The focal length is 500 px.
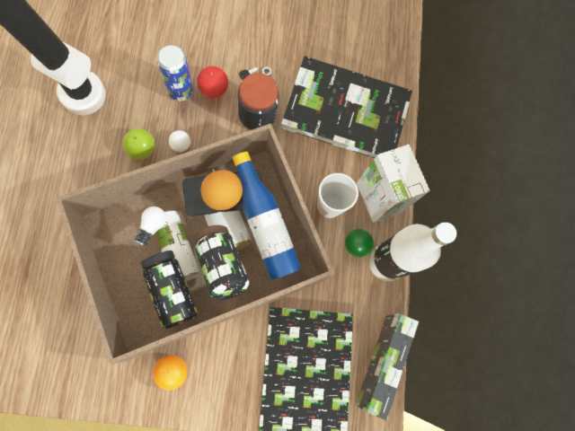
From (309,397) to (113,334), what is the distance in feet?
1.215

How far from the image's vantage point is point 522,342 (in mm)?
1008

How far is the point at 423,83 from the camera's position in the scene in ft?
6.219

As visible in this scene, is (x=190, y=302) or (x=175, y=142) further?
(x=175, y=142)

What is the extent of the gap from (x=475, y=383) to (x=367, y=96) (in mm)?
720

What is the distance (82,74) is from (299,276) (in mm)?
556

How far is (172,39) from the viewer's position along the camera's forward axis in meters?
1.081

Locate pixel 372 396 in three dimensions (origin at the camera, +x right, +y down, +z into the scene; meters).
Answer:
(0.146, 0.311, 0.856)

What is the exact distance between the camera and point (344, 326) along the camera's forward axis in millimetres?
956

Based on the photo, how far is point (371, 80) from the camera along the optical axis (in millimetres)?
1073

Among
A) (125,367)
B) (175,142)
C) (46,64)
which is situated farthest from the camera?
(175,142)

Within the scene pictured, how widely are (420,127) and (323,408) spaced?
4.072 feet

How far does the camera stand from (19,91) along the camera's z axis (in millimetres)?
1025

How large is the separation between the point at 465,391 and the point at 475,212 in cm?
45.2

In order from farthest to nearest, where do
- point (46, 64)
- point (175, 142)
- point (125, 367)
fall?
point (175, 142) → point (125, 367) → point (46, 64)

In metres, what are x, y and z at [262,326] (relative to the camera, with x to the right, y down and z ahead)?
(-0.047, 0.213, 0.956)

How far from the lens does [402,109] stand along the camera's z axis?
106.4cm

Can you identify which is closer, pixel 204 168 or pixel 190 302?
pixel 190 302

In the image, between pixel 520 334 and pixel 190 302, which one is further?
pixel 520 334

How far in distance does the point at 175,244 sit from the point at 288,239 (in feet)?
0.697

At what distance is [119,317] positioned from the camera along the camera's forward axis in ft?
3.067

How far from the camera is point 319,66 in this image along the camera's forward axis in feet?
3.511

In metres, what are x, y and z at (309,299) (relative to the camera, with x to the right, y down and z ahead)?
(0.043, 0.164, 0.975)
